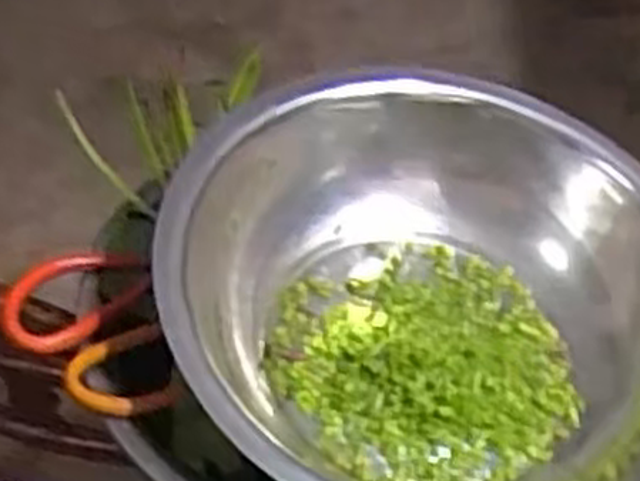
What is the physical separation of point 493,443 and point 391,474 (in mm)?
60

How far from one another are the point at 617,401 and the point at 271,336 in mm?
187

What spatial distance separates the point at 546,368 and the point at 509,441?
0.179 feet

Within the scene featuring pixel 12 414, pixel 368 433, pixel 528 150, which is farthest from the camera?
pixel 12 414

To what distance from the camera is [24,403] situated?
868mm

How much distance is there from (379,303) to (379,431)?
0.079 meters

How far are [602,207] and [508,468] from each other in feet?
0.489

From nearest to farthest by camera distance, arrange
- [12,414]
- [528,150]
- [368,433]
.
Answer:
[368,433] < [528,150] < [12,414]

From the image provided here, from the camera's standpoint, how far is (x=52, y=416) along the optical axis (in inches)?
34.21

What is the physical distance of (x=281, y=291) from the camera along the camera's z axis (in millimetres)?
613

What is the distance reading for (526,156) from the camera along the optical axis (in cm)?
62.3

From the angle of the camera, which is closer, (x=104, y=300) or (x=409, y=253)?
(x=104, y=300)

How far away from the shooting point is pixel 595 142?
63.4 cm

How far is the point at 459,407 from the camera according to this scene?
0.573 meters

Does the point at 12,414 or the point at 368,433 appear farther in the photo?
the point at 12,414

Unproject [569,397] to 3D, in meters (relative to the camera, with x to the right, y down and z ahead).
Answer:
(0.138, 0.087, 0.601)

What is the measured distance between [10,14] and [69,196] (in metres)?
0.278

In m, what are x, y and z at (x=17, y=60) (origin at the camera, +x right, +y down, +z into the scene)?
(-0.390, -0.232, 1.442)

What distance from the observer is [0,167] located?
54.92 inches

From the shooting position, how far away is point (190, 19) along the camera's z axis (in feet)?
4.790

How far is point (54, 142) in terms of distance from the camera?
54.86 inches

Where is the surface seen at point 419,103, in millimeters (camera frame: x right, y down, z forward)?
(58, -80, 642)

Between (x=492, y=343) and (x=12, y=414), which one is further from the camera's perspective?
(x=12, y=414)
